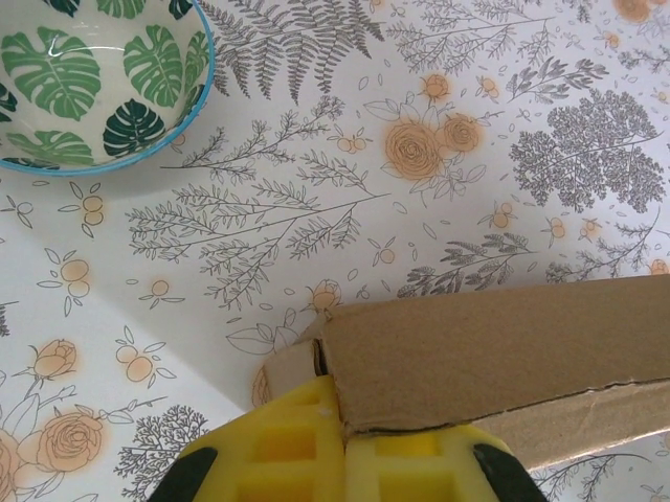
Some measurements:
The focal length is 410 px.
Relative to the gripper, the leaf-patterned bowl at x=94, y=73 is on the left.
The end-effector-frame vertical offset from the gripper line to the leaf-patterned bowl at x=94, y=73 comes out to 6.3 centimeters up.
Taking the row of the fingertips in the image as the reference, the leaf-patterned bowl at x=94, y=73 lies above it.
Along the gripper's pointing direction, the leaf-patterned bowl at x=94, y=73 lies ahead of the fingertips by 17.4 centimeters.
